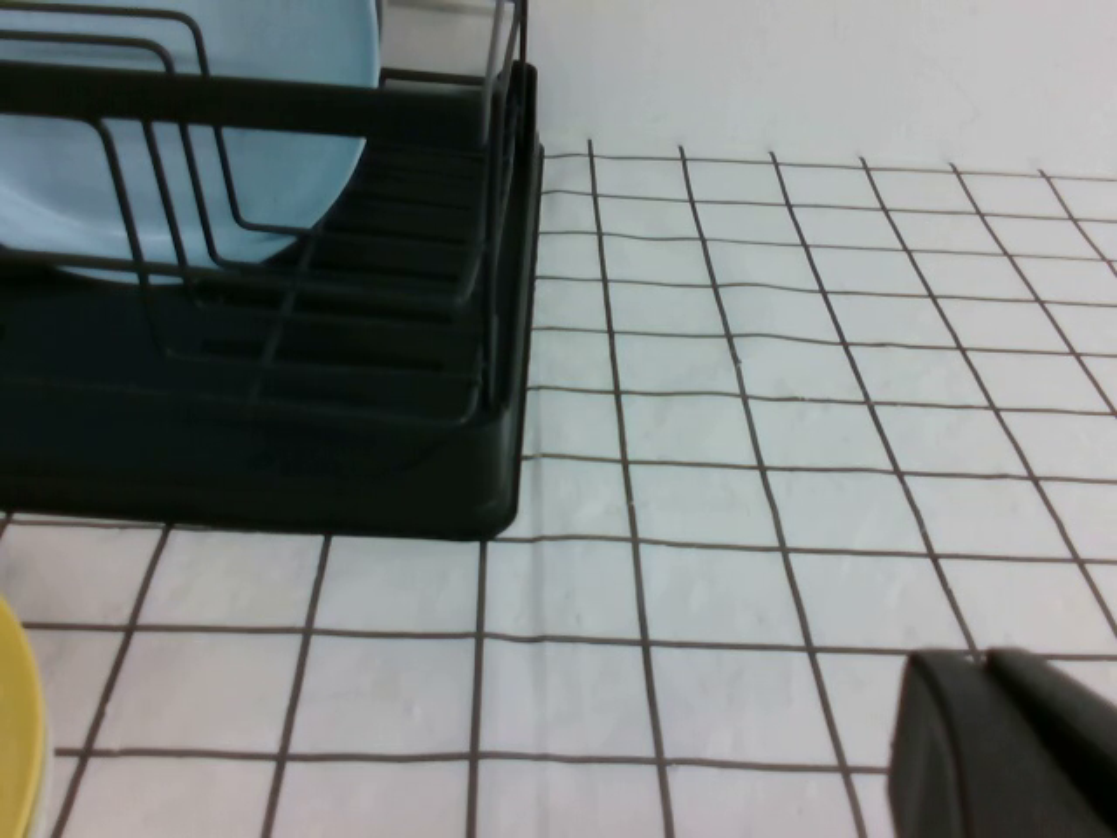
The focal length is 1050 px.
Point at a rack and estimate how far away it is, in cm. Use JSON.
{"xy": [332, 384], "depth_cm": 38.9}
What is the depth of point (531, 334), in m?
0.455
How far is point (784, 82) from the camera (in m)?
0.596
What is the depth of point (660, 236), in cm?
53.7
